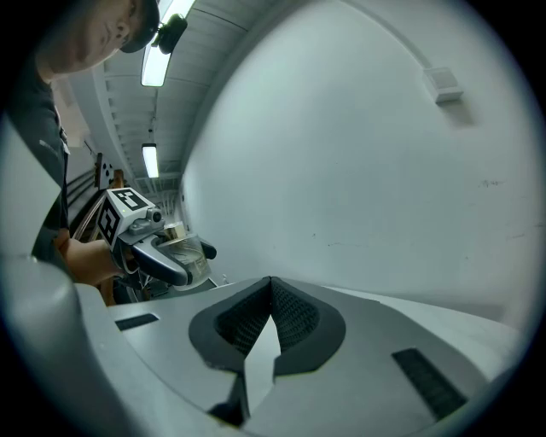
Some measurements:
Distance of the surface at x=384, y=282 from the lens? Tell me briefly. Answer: Around 12.3 in.
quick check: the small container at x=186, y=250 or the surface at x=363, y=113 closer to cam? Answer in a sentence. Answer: The small container at x=186, y=250 is nearer.
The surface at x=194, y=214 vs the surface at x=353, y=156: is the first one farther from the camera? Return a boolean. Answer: true
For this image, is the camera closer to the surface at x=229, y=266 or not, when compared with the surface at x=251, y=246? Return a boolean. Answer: false
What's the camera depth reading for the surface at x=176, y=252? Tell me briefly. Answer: About 6.0 in.
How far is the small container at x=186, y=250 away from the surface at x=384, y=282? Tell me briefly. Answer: Looks like 20.8 in.
